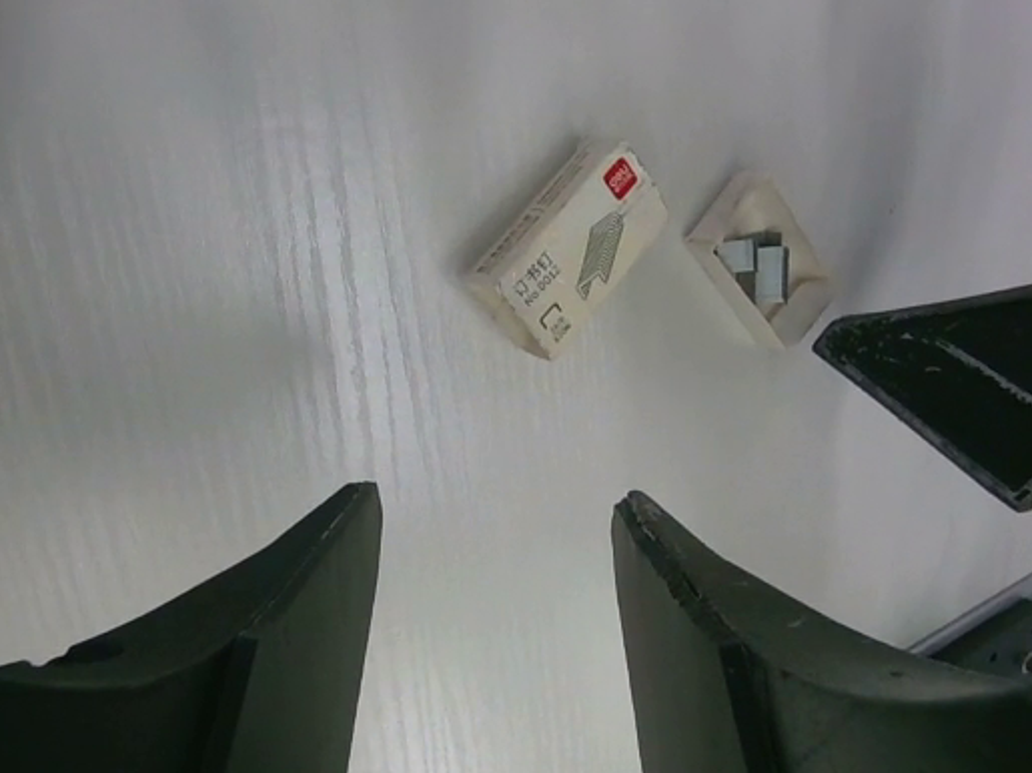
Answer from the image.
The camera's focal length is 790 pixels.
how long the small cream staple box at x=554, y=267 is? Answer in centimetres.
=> 5.6 centimetres
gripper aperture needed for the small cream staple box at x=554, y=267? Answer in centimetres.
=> 3.1 centimetres
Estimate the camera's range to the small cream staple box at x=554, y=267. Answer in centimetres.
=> 20.1 centimetres
